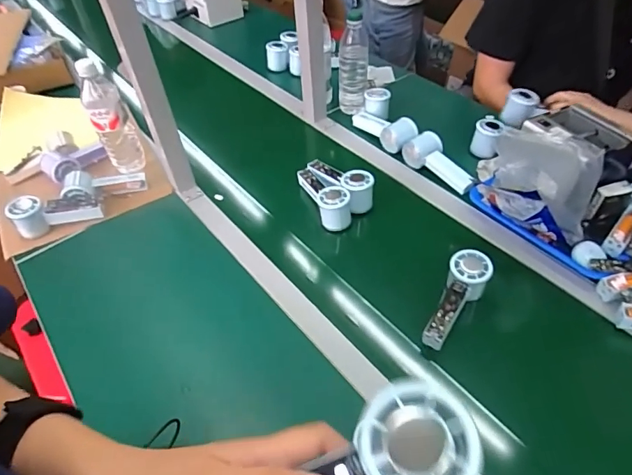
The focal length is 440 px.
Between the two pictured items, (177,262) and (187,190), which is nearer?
(177,262)

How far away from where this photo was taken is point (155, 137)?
0.80 meters

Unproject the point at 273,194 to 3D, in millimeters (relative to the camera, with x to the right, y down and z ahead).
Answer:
(-124, -124, 1277)

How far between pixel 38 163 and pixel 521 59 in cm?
109.2

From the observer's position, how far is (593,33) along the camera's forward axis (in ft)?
3.08

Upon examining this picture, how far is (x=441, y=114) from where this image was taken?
1.15 m

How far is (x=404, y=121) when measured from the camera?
2.850 feet

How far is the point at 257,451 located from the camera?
242mm

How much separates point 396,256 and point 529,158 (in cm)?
33.4

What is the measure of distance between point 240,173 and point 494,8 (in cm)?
79.7

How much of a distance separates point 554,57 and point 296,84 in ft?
2.00

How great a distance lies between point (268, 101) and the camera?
1131 millimetres

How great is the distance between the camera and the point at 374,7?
1406mm

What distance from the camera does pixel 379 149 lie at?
899 mm

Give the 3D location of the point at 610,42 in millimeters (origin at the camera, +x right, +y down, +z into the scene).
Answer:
(619, -408, 926)

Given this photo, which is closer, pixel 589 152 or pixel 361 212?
pixel 589 152

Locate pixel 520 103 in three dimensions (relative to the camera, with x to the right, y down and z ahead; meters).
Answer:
(0.414, -0.271, 0.892)

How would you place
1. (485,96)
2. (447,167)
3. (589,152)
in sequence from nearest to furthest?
1. (589,152)
2. (447,167)
3. (485,96)

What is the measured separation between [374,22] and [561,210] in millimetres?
1005

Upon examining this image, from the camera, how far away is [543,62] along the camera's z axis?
1.02 metres

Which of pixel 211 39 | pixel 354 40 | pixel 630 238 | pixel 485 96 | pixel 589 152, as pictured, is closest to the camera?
pixel 589 152

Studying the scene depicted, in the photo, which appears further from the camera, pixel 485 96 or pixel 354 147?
pixel 485 96

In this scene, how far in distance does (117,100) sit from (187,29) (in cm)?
75.0
